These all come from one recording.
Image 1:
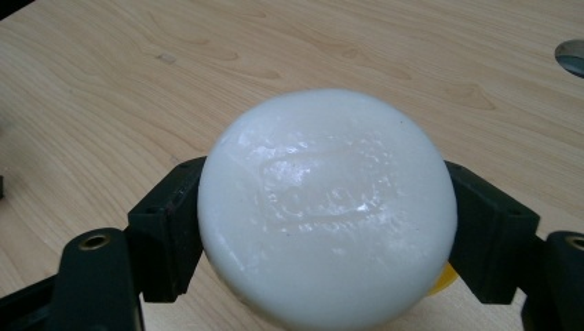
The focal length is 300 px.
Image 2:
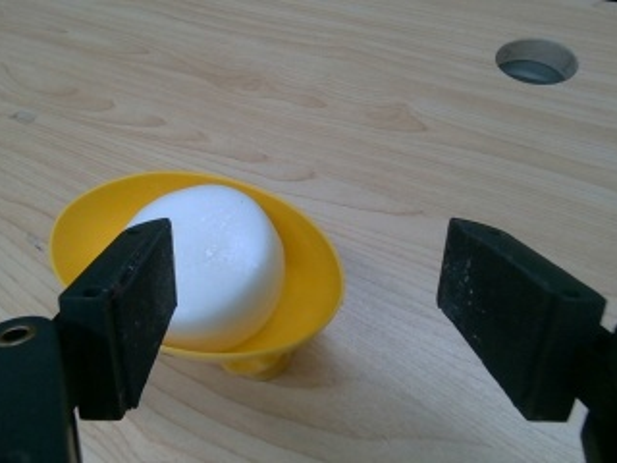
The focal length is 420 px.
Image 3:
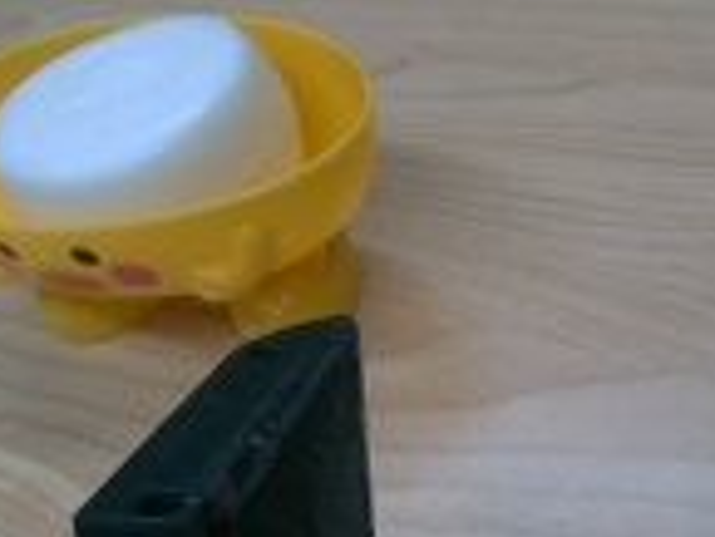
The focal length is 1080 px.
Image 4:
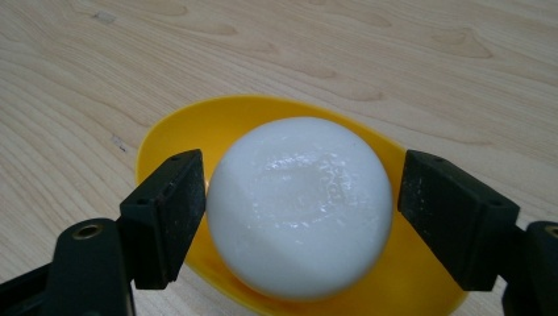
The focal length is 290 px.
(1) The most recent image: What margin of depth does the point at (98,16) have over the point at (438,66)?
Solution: 5.3 cm.
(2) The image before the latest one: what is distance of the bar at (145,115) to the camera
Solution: 24.7 cm.
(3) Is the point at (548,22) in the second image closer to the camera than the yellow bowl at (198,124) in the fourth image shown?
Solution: No.
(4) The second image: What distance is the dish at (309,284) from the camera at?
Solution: 16.3 cm.
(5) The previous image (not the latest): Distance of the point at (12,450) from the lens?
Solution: 28.4 cm.
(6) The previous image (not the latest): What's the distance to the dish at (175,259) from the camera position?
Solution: 24.1 cm.
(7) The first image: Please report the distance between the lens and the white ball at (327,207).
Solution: 6.9 cm.
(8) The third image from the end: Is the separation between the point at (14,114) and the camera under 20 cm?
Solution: No.
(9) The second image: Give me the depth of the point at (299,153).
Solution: 26.2 cm.
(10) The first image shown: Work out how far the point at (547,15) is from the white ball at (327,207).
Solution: 34.1 cm.
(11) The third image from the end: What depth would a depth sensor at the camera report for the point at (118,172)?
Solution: 26.2 cm.
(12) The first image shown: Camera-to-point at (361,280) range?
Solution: 6.3 cm.
